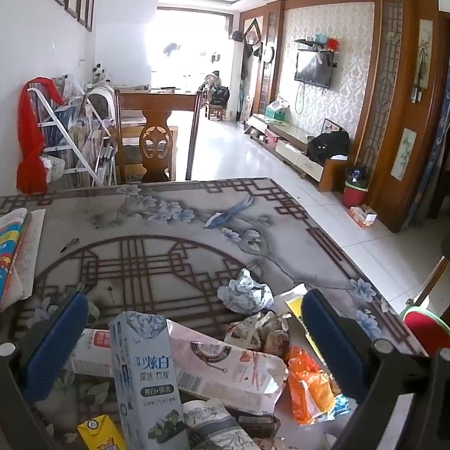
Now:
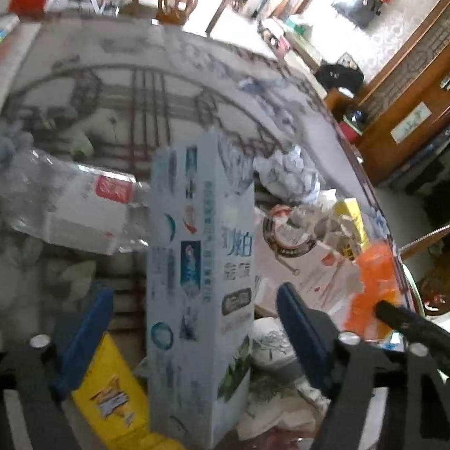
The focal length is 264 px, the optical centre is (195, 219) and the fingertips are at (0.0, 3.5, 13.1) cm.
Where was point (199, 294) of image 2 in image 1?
[130, 388]
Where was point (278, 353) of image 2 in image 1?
[198, 420]
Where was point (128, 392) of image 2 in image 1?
[118, 444]
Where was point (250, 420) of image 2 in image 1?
out of view
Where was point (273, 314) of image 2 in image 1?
[207, 398]
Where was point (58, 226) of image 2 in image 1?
[78, 364]
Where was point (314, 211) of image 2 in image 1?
[253, 322]
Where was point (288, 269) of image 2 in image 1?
[218, 370]
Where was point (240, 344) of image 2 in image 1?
[166, 413]
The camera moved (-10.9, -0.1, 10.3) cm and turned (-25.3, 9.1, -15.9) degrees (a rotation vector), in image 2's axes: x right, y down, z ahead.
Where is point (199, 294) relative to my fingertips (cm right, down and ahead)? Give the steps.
Match in image 1: (130, 388)
Lens distortion: too large to triangulate
Depth ≈ 9.9 cm
Right of the camera = (x − centre x) × depth / focal length = (199 − 195) × 9.9 / 264 = 0.1 cm
Down from the camera = (y − centre y) × depth / focal length = (294 − 219) × 9.9 / 264 = 2.8 cm
Offset = (right, down, depth) − fingertips = (0.1, 2.8, 9.9) − (0.0, 3.5, 13.1) = (0.1, -0.7, -3.2) cm
Between the fingers? maybe
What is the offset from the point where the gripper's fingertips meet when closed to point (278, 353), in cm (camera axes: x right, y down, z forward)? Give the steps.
Match in image 1: (198, 420)
Lens distortion: too large to triangulate
Depth ≈ 12.4 cm
Right of the camera ≈ 4.5 cm
Down from the camera ≈ 7.3 cm
Offset = (right, down, depth) − fingertips = (4.5, 7.3, 12.4) − (0.0, 3.5, 13.1) = (4.5, 3.8, -0.7) cm
Between the fingers? no
